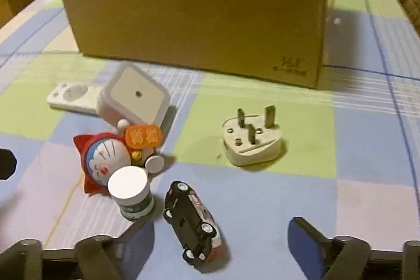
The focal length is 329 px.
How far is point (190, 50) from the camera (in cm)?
36.8
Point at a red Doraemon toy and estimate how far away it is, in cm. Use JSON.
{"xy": [109, 158], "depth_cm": 24.5}
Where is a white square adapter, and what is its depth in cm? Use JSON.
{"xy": [136, 98], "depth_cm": 29.4}
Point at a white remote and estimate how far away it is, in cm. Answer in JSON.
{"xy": [73, 98], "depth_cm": 34.6}
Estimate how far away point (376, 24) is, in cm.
44.9
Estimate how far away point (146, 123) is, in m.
0.29
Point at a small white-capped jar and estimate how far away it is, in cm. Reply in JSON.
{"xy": [129, 191], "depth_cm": 22.9}
